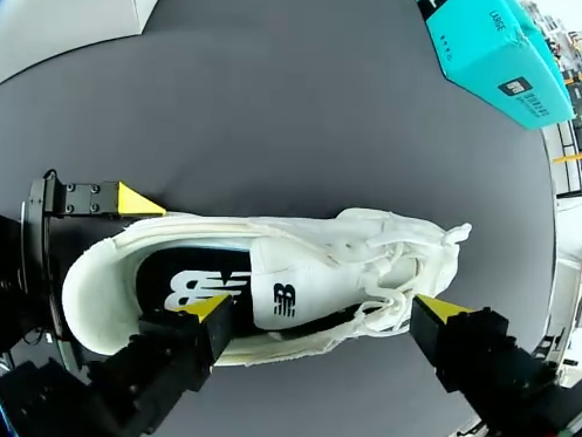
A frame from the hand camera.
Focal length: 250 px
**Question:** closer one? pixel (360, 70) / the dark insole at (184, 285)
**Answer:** The dark insole at (184, 285) is closer.

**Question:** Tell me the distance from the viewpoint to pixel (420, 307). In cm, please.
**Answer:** Depth: 9.1 cm.

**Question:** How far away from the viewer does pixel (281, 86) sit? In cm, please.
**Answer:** Approximately 20.7 cm.

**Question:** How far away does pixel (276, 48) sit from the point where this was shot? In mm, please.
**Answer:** It's 206 mm away.

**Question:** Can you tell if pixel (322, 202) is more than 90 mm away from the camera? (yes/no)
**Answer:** yes

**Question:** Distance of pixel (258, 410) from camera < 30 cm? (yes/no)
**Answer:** yes

